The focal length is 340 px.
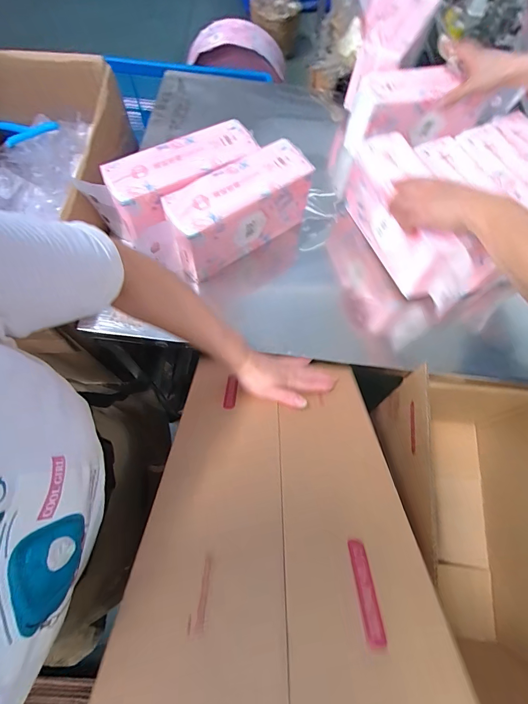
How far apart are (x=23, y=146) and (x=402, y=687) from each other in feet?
3.277

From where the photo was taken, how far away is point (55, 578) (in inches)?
9.89

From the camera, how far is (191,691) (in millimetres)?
235

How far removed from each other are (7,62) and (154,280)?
63.3 centimetres

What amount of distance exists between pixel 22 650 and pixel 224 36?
73.22 inches

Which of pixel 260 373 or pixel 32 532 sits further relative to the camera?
pixel 260 373

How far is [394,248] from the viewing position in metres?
0.608

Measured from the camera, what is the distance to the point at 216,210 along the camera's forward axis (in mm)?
522

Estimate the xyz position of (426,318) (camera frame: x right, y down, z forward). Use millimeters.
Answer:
(318, -65, 674)

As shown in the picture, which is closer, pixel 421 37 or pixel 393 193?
pixel 393 193

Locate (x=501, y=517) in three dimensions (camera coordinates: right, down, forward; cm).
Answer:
(50.2, 34.8, 72.6)

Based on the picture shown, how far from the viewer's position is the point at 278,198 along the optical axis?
0.578 metres

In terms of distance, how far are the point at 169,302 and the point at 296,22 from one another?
8.786ft

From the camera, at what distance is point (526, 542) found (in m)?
0.665

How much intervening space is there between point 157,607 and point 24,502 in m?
0.138

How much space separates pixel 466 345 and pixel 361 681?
0.980 meters

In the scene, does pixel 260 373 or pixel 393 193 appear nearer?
pixel 260 373

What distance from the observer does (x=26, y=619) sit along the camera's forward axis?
230mm

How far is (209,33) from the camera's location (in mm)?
1381

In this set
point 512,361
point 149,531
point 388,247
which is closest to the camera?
point 149,531

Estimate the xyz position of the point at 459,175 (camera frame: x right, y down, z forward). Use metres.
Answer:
(0.334, -0.303, 0.590)

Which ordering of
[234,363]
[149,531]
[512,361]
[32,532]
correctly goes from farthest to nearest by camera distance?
[512,361] > [234,363] > [149,531] > [32,532]

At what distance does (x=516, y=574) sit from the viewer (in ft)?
2.181
